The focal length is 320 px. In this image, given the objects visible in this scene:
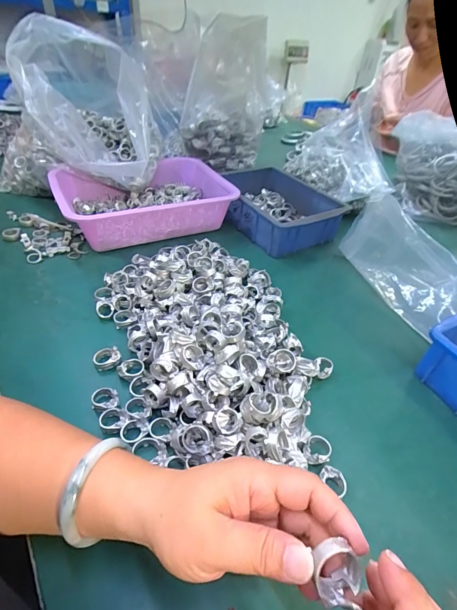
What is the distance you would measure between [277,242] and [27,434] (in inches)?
17.58

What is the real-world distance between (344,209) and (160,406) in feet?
1.573

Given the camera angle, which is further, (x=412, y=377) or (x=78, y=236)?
(x=78, y=236)

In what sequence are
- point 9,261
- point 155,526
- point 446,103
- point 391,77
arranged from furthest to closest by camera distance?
1. point 391,77
2. point 446,103
3. point 9,261
4. point 155,526

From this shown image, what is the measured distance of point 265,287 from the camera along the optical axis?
49.4 centimetres

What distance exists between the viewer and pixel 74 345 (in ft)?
1.283

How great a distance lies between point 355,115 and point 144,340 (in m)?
0.658

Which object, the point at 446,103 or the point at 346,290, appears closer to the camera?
the point at 346,290

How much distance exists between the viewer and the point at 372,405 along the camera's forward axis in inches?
14.61

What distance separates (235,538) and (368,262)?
518 millimetres

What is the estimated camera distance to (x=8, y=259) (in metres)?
0.510

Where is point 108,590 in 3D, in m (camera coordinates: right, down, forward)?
(-0.086, 0.205, 0.232)

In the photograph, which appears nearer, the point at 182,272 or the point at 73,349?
the point at 73,349

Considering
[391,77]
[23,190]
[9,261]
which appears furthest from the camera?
[391,77]

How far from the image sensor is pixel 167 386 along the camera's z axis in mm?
327

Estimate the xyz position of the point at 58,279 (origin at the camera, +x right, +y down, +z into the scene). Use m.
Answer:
(-0.258, -0.039, 0.490)

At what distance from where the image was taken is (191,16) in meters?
1.027

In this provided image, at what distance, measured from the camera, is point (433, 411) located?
1.207ft

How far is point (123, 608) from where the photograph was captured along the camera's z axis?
0.227 m

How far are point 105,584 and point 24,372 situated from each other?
22.9 centimetres

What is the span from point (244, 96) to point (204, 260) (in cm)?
46.5

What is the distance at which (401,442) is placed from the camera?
339 mm

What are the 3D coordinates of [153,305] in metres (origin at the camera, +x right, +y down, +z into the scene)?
(-0.098, 0.000, 0.424)
